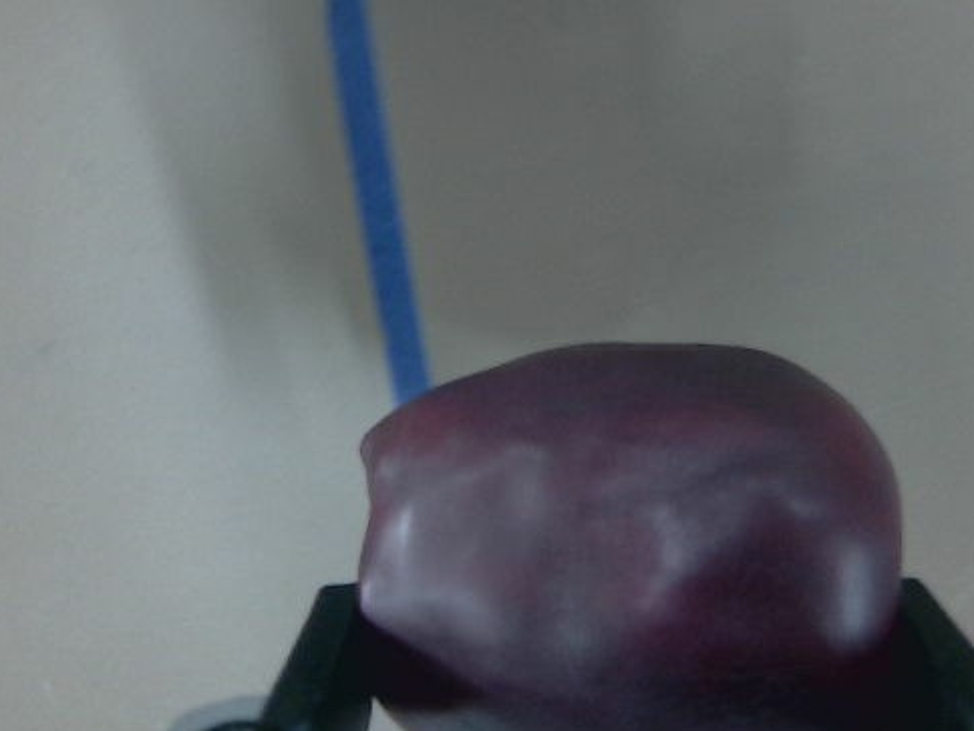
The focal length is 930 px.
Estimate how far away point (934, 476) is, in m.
0.260
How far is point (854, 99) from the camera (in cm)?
23.0
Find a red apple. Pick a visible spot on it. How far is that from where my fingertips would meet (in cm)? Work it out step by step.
Where the fingertips would meet: pixel (615, 612), depth ~ 16.0 cm
Red apple: pixel (632, 544), depth ~ 12.8 cm
Forward = object depth - fingertip depth = 12.8 - 16.0 = -3.2 cm
Right of the fingertips ~ 0.0 cm
Down from the fingertips ~ -2.1 cm
Straight-line distance = sqrt(forward**2 + right**2 + down**2) = sqrt((-3.2)**2 + 0.0**2 + (-2.1)**2) = 3.8 cm
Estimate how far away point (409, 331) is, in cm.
23.0
